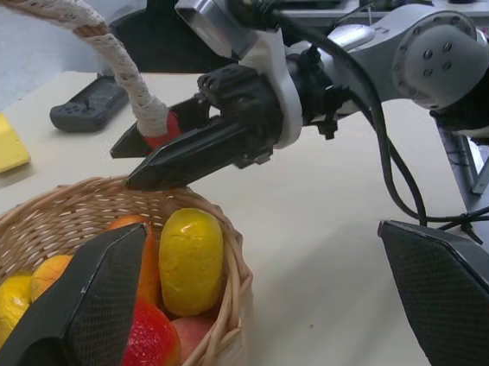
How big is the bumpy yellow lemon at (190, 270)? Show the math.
Physical span ≈ 7.2 cm
Edge pixels: (190, 208), (190, 315)
Apparent span = 315 - 208 = 107 px
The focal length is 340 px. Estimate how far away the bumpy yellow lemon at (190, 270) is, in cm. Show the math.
Distance from the camera = focal length · physical span / apparent span = 340 · 7.2 / 107 = 22.9 cm
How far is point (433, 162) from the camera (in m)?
0.43
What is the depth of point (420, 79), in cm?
22.4
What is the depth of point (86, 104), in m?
0.60
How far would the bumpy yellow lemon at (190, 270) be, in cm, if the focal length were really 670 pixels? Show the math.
Distance from the camera = focal length · physical span / apparent span = 670 · 7.2 / 107 = 45.1 cm
